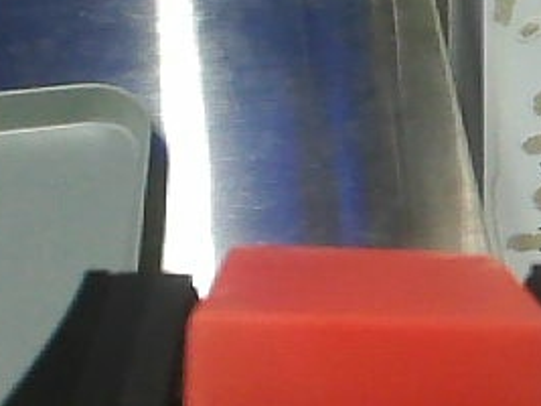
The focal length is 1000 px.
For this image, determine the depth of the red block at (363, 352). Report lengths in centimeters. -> Maybe 8.7 cm.
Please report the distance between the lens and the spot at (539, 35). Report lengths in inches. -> The spot at (539, 35) sits about 34.8 in away.
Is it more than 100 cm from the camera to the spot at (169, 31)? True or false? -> False
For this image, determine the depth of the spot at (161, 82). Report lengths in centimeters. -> Roughly 46.6 cm.
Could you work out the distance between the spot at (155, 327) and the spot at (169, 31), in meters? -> Just about 0.404 m.
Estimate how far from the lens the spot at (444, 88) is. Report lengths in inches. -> Roughly 17.0 in.
